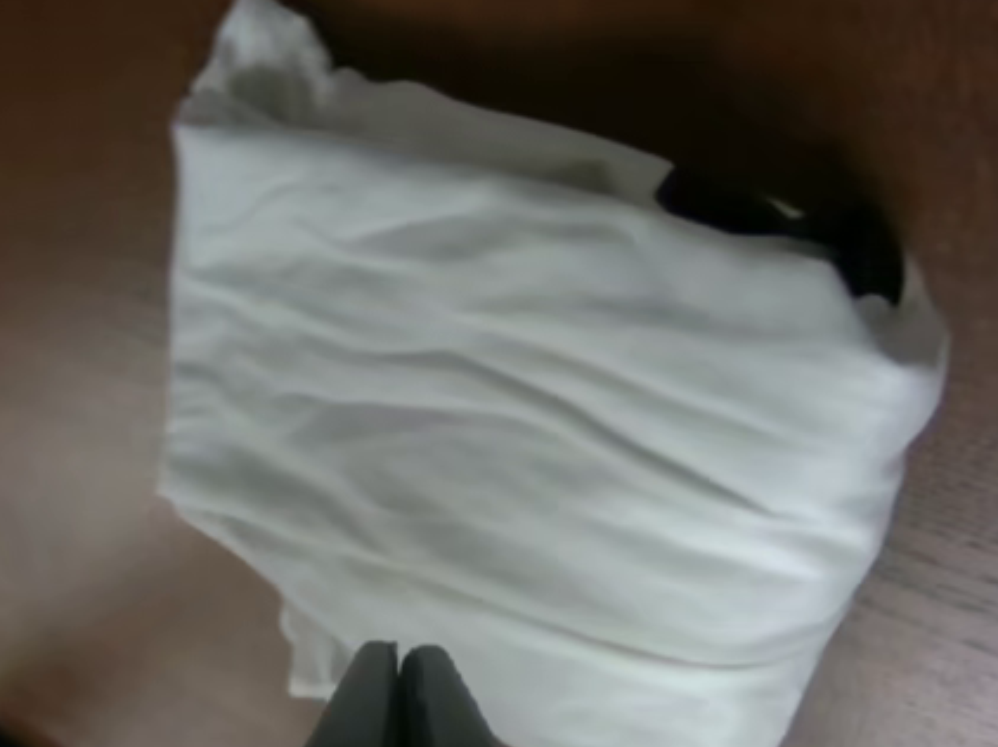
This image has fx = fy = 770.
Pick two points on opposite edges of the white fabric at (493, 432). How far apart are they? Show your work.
True span ≈ 21.5 cm
Edges: (172, 298), (857, 585)
Apparent span = sqrt((857 - 172)^2 + (585 - 298)^2) = 743 px
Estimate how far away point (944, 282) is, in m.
0.186
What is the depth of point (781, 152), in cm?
19.3
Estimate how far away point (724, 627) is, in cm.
18.1
